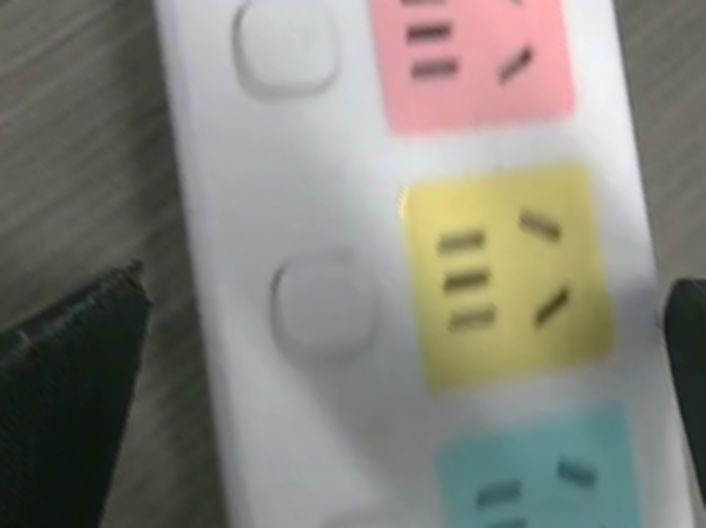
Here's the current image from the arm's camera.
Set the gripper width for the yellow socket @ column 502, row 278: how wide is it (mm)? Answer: About 32mm.
